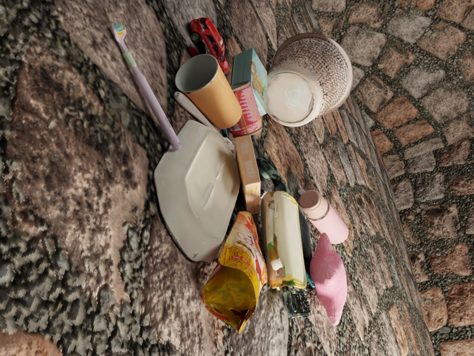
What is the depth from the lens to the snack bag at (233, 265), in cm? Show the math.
Opposite edges: (252, 215), (209, 311)
Physical span across the view ≈ 15.5 cm
Apparent span = √((252 - 209)² + (311 - 215)²) = 105 px
Focal length ≈ 510 px
Depth = focal length · physical span / apparent span = 510 · 15.5 / 105 = 75.3 cm
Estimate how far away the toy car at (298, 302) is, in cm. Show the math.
Opposite edges: (295, 290), (295, 317)
Physical span across the view ≈ 4.9 cm
Apparent span = 317 - 290 = 27 px
Depth = focal length · physical span / apparent span = 510 · 4.9 / 27 = 92.6 cm
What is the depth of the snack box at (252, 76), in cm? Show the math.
Opposite edges: (251, 48), (262, 115)
Physical span across the view ≈ 14.9 cm
Apparent span = √((262 - 251)² + (115 - 48)²) = 68 px
Depth = focal length · physical span / apparent span = 510 · 14.9 / 68 = 111.8 cm
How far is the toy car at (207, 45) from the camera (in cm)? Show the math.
Opposite edges: (212, 21), (223, 72)
Physical span across the view ≈ 10.1 cm
Apparent span = √((223 - 212)² + (72 - 21)²) = 52 px
Depth = focal length · physical span / apparent span = 510 · 10.1 / 52 = 99.1 cm
